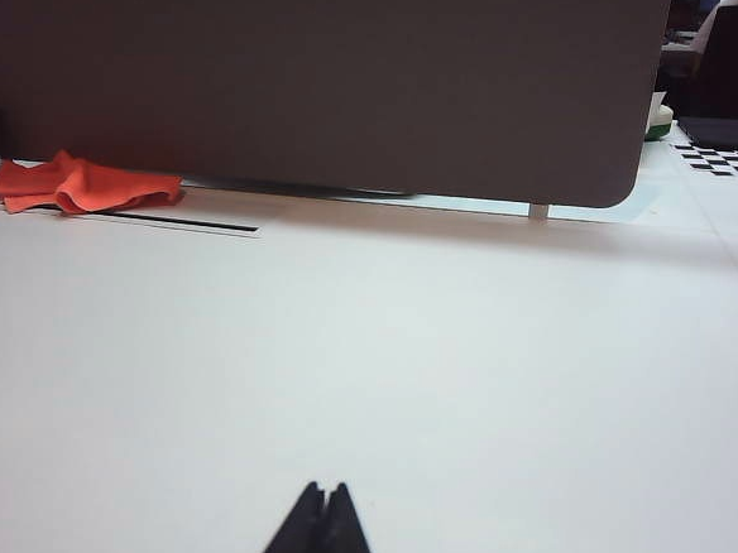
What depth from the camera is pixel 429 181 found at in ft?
2.358

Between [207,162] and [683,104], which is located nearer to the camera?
[207,162]

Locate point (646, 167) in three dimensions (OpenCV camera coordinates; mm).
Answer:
(440, -173, 907)

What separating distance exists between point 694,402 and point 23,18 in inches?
34.90

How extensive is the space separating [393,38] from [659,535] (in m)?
0.552

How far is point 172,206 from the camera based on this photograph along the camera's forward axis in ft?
2.498

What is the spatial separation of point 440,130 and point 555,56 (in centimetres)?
14.7

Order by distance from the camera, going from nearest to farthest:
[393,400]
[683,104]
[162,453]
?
[162,453], [393,400], [683,104]

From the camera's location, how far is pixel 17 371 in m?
0.424

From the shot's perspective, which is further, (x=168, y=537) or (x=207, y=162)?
(x=207, y=162)

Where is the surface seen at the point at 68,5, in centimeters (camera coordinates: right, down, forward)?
(-38.0, -34.3, 74.4)

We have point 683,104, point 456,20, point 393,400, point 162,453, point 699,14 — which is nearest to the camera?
point 162,453

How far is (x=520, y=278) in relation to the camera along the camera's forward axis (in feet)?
1.821

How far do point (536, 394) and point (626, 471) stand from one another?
80 millimetres

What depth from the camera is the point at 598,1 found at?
1.892 ft

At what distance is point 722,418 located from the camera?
1.194ft

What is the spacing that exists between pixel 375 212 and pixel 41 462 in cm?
48.0

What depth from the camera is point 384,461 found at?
33.5 cm

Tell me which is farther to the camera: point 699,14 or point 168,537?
point 699,14

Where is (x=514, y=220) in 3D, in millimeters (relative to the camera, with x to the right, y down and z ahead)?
(180, -69, 703)

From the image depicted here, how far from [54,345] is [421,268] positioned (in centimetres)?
32.8

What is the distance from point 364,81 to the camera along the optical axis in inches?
26.84

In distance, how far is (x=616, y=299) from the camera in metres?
0.512
